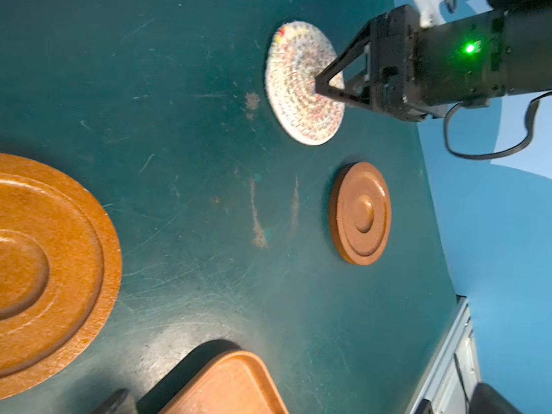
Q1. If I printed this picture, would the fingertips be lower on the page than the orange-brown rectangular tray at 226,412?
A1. No.

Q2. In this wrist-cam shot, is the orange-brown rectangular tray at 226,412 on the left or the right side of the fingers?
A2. Left.

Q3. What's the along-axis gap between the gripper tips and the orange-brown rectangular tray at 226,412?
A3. 100 mm.

